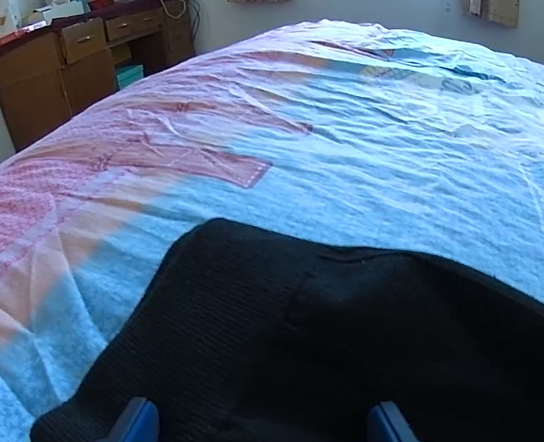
How far off is pixel (24, 246) from whoever took this picture? I need it in millimetres. Tell me briefly.
Answer: Close to 213 mm.
How far off is pixel (163, 122) from whoever took this picture? I need it in millimetres. Tell me briefly.
Answer: Close to 369 mm.
How far off is pixel (15, 63) from whoever took this picture? I need it in millimetres. Tell me briefly.
Answer: Close to 1473 mm.
How far off is pixel (464, 398) from whoever took this picture? I need it in millimetres. Tell me briefly.
Answer: Close to 102 mm.
How far off is pixel (68, 108) from whoever took this picture? I need it in millimetres. Tell me briefly.
Answer: Close to 1557 mm.
How far off is pixel (414, 369) from whoever took this picture? I need it in millimetres. Tell me briefly.
Answer: Close to 110 mm.
How far off is pixel (464, 398) from pixel (163, 122)? I need it in millimetres. Tell me briefly.
Answer: approx 351 mm
